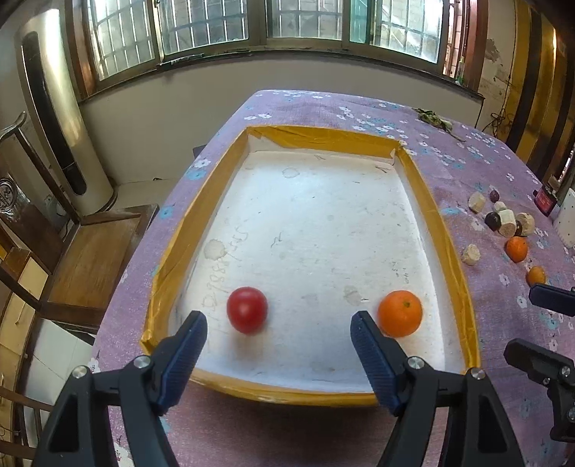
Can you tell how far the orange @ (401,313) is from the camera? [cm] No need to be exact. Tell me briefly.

14 cm.

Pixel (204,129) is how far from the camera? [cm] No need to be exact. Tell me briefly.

Somewhere near 131 cm.

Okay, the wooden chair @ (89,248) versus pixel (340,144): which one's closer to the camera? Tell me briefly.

Pixel (340,144) is the nearer one.

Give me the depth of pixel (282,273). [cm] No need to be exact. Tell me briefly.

I'd say 20 cm.

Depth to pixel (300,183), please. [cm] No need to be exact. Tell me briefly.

Depth: 28 cm.

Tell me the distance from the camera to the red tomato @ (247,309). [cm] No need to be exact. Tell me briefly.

Around 15 cm.

